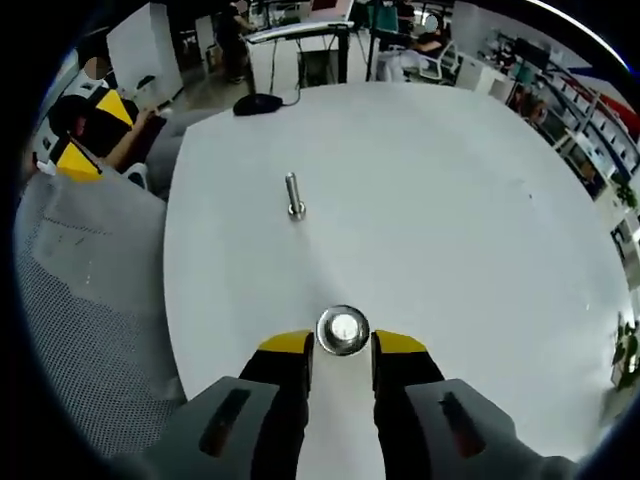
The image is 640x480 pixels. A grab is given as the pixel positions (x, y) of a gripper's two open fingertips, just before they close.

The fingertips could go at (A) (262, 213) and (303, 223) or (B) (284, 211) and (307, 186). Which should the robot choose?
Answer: B

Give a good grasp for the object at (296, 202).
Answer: [[276, 192], [314, 203]]

